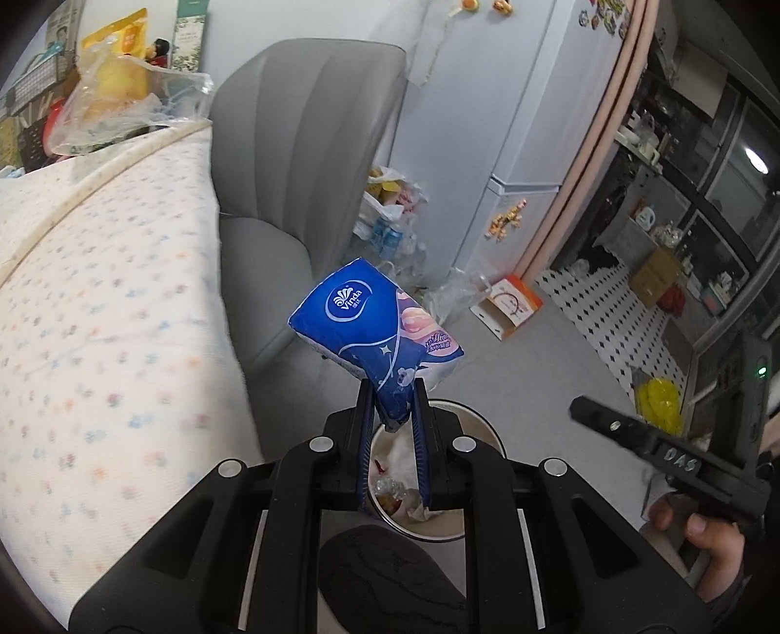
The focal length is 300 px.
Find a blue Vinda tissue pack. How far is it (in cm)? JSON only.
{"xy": [371, 329], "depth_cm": 12.5}
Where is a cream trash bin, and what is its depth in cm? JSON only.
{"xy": [480, 429], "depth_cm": 47.8}
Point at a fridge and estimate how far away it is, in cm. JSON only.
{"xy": [527, 122], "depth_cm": 60.9}
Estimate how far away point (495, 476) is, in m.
0.063
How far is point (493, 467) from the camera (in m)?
0.067
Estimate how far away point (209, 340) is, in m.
0.140
